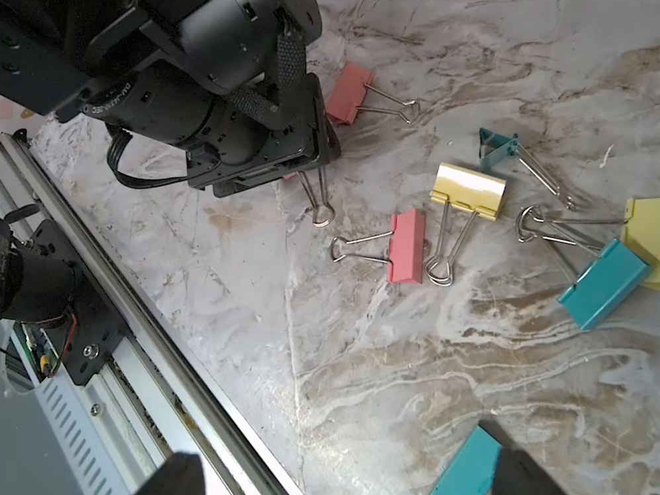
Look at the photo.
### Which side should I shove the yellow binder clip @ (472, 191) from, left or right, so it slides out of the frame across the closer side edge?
left

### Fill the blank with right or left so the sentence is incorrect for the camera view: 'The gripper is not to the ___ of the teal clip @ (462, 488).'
left

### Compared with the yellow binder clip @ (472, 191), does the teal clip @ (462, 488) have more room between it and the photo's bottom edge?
no

